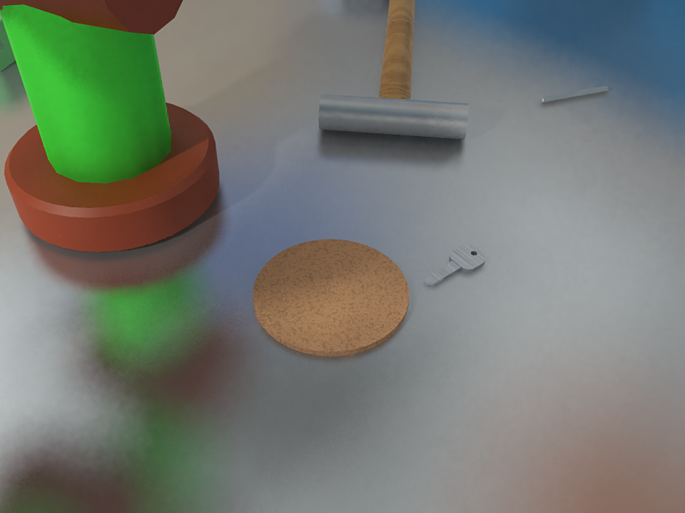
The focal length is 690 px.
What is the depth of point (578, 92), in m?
0.573
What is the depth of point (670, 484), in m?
0.319
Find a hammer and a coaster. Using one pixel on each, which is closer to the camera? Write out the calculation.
Hammer: pixel (394, 93), depth ≈ 52.4 cm
Coaster: pixel (330, 297), depth ≈ 39.7 cm
Compare the depths: 39.7 < 52.4
Closer: coaster
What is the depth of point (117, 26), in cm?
34.2
